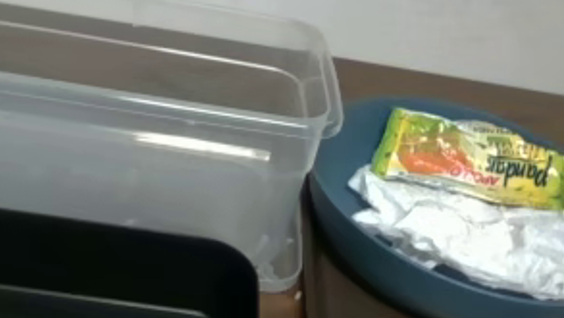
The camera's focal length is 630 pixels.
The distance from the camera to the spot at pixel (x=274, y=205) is 12.8 in.
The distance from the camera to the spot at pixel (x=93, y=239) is 11.7 in.
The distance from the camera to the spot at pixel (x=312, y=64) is 14.4 in.
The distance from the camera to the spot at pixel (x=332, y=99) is 12.4 in.
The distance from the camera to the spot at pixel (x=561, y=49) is 25.4 in.
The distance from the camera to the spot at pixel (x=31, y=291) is 12.1 in.
